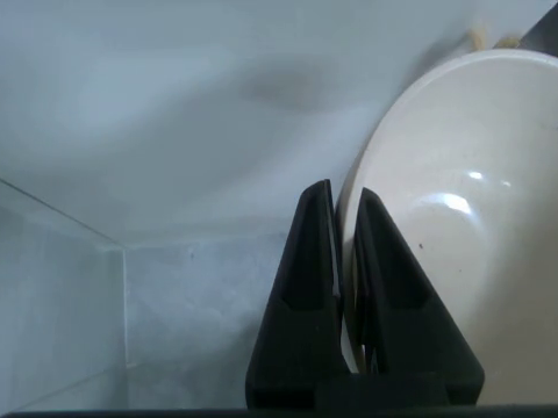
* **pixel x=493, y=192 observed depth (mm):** 158
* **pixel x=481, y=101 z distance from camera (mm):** 134
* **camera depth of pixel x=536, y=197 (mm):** 153
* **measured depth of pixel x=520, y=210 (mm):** 157
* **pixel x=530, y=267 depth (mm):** 156
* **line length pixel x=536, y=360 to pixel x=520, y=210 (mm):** 62
